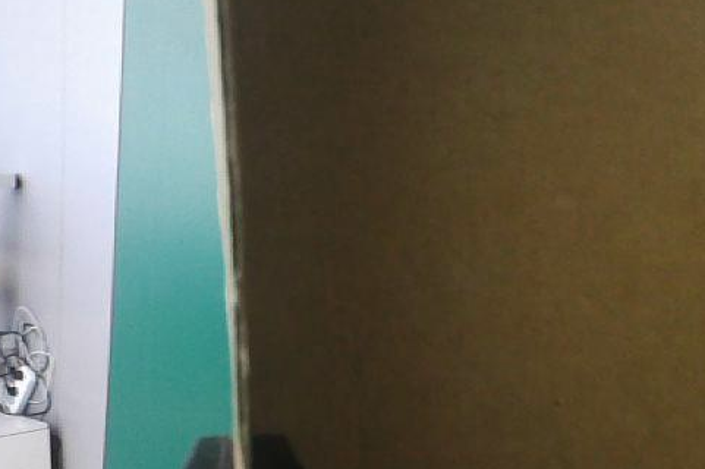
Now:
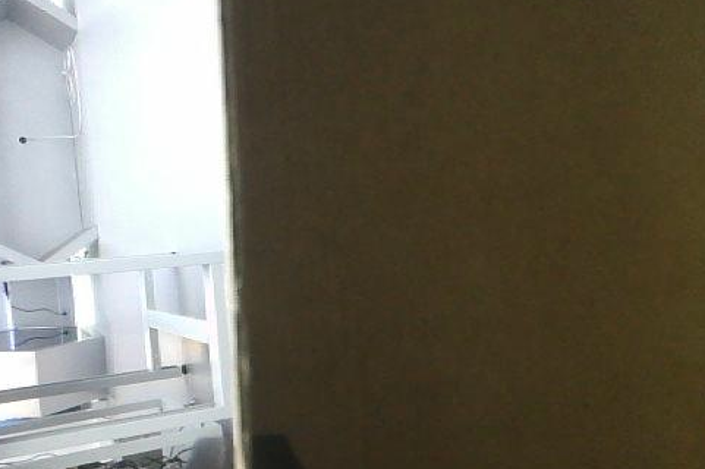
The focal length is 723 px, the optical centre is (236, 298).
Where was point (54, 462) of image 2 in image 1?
out of view
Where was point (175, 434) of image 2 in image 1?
out of view
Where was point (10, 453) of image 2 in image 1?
out of view
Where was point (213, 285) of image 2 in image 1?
out of view
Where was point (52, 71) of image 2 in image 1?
out of view
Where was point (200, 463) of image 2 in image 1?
on the gripper
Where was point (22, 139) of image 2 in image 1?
out of view
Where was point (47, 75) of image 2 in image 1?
out of view
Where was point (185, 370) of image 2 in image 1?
out of view
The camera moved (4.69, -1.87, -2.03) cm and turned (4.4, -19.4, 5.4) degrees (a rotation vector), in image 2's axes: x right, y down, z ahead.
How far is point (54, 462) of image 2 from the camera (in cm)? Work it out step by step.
Same point in image 1: out of view, so can't triangulate
Estimated depth: about 281.4 cm
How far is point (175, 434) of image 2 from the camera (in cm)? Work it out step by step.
Same point in image 1: out of view, so can't triangulate
Estimated depth: about 320.2 cm
